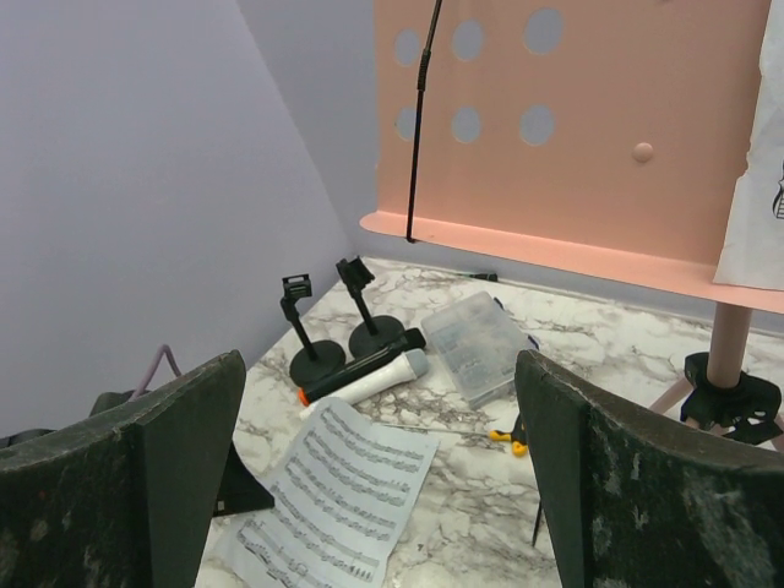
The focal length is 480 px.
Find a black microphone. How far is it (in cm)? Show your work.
Pixel: (412, 339)
Edge pixels: (299, 397), (421, 335)
Apparent size = sqrt((421 - 299)^2 + (397 - 335)^2) = 137 px
Physical size ≈ 23.9 cm
Distance from the camera = focal length * physical size / apparent size = 480 * 23.9 / 137 = 83.7 cm
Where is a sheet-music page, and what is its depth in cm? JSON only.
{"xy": [347, 480], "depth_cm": 71.3}
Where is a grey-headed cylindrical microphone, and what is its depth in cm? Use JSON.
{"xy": [412, 364], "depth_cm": 79.5}
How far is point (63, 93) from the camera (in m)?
0.688
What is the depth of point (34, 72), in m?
0.658
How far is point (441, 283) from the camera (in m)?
1.002
